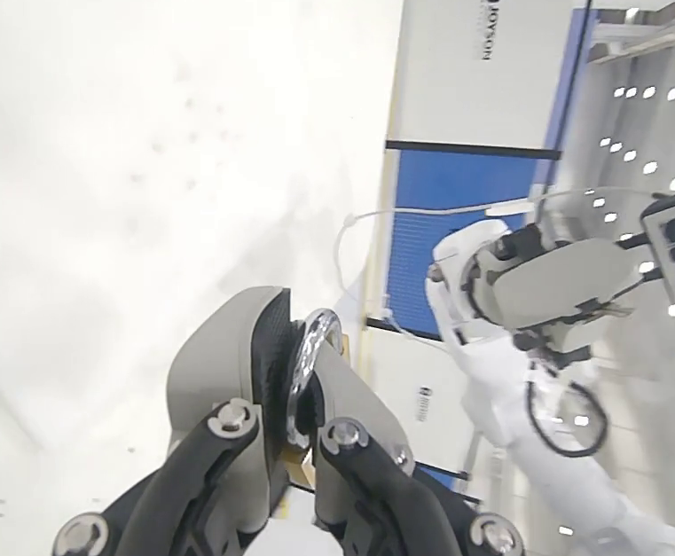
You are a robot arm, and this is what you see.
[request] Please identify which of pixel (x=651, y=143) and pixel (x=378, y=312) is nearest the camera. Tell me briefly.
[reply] Looks like pixel (x=378, y=312).
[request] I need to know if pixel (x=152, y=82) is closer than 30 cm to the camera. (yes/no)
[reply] Yes
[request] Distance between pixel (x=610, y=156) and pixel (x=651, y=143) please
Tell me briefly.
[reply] Best guess: 50 cm.
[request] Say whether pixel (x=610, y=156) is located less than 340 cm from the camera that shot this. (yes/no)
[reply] No
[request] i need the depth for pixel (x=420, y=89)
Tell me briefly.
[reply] 312 cm from the camera.
